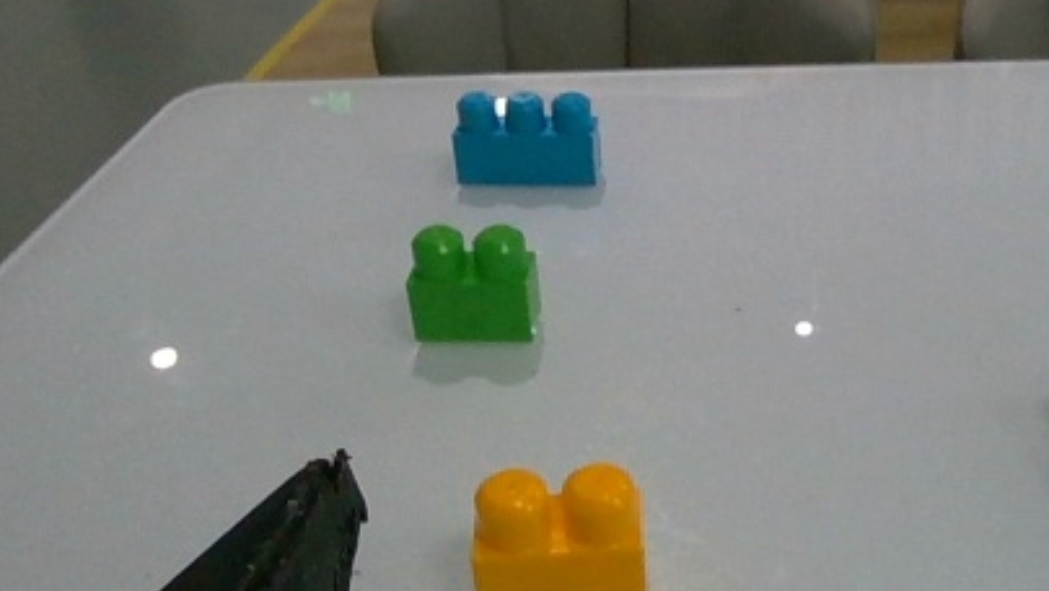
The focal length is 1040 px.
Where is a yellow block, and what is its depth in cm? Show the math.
Location: (560, 545)
Endpoints: (471, 553), (644, 539)
Size in the image = sqrt((644 - 471)**2 + (553 - 539)**2) = 174 px
True size ~ 6.3 cm
Distance = focal length * true size / size in the image = 1040 * 6.3 / 174 = 37.7 cm
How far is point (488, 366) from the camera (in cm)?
53.4
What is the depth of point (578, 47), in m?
1.02
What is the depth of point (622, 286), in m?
0.60
